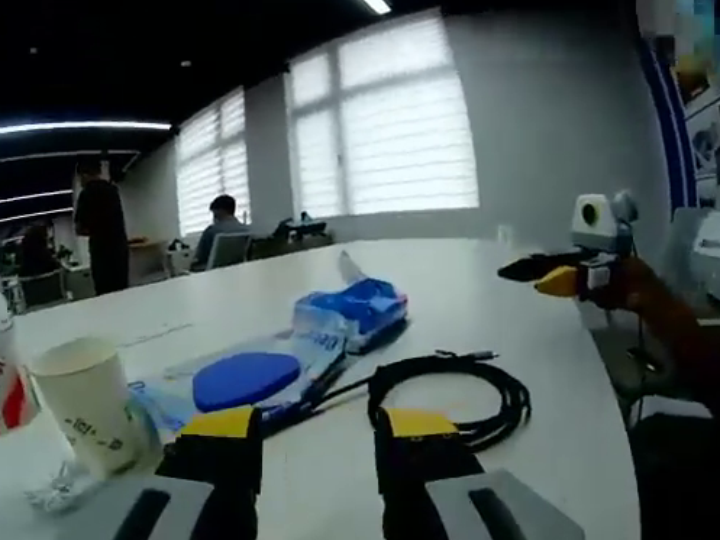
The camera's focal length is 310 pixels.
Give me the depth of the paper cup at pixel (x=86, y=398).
114 mm
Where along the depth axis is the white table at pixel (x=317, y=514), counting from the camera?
126 mm
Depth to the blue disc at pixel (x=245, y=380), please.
245 mm
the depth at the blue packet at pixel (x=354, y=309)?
356 mm
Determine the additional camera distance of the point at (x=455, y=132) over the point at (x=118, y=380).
2072 mm
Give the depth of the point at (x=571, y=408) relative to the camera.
183 mm
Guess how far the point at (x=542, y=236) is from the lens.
1977 mm
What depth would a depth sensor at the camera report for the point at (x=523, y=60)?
1728 mm
